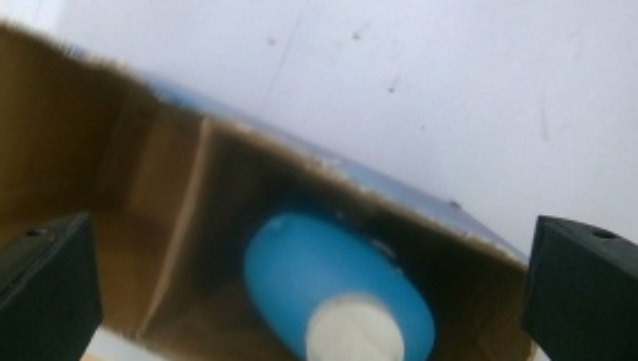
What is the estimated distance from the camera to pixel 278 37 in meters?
0.34

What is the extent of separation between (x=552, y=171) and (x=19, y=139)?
1.082ft

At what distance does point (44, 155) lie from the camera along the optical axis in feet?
0.87

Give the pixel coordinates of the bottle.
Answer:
(325, 289)

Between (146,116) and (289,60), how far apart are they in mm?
109

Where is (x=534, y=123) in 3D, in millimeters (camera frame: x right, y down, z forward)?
(142, -37, 347)

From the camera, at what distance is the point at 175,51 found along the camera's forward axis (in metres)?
0.34

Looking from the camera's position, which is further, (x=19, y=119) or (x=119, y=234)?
(x=119, y=234)

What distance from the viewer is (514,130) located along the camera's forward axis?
0.35 meters

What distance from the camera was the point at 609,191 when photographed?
35.3 centimetres

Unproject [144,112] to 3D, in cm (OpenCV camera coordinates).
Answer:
(-12.5, -4.9, 34.3)

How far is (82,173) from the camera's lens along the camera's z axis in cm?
32.5

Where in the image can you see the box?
[155, 191]

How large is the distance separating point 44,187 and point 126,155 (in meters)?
0.07

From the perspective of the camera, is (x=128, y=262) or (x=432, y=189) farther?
(x=432, y=189)

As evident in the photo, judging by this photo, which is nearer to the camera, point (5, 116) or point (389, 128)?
point (5, 116)

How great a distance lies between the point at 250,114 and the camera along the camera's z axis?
34.4cm

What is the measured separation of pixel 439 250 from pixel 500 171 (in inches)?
2.68

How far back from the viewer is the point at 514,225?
355 mm
